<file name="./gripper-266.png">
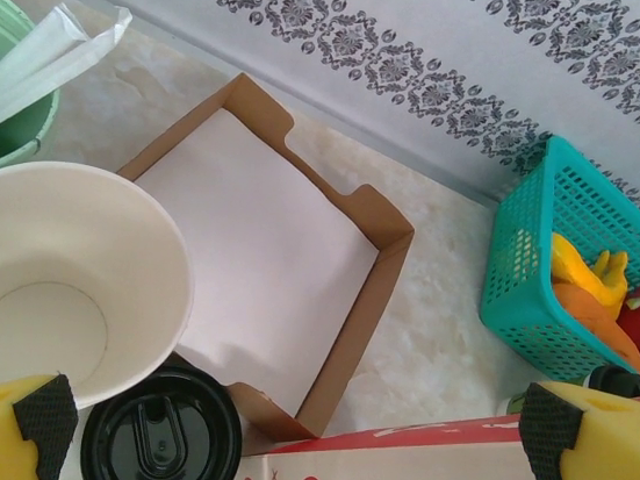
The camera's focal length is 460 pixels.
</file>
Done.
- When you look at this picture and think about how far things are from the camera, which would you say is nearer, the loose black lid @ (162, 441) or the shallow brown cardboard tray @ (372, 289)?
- The loose black lid.
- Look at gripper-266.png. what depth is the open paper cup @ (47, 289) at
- About 0.236 metres.
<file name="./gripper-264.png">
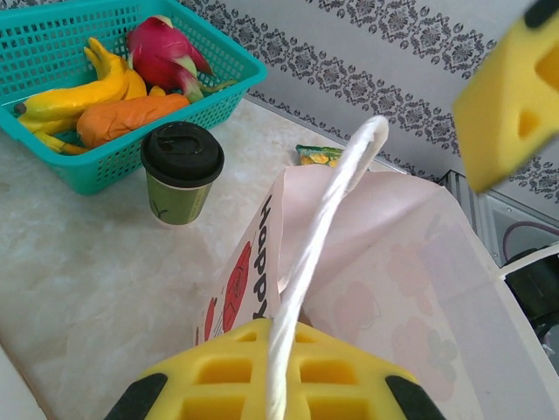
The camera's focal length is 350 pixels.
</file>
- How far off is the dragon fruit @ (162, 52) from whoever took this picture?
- About 0.506 metres.
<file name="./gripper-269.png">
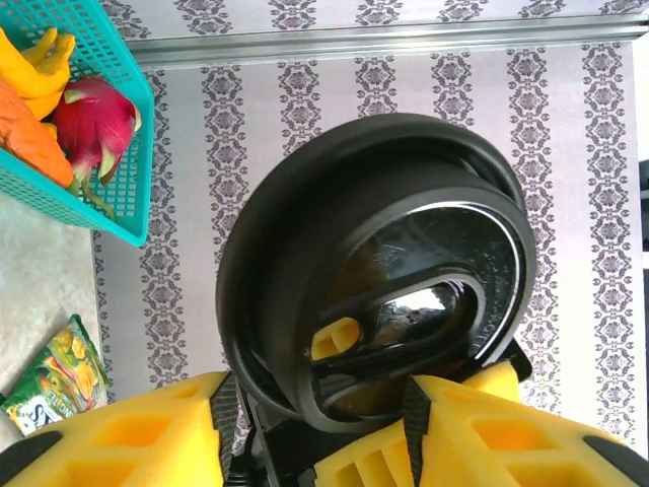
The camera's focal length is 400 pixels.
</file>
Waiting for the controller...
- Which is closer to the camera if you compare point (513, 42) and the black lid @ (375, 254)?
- The black lid @ (375, 254).
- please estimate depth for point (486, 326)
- About 0.106 metres.
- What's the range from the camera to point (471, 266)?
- About 0.096 metres.
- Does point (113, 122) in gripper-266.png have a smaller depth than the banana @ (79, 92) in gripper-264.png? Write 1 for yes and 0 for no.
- 1
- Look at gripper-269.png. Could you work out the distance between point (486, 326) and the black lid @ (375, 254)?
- About 0.042 metres.
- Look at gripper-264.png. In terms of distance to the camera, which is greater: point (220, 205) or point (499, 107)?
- Point (220, 205).
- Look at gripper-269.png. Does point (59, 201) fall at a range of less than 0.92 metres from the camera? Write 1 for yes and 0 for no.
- 1
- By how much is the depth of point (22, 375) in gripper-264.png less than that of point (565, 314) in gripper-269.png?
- 0.418 metres.
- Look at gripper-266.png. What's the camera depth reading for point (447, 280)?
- About 0.503 metres.
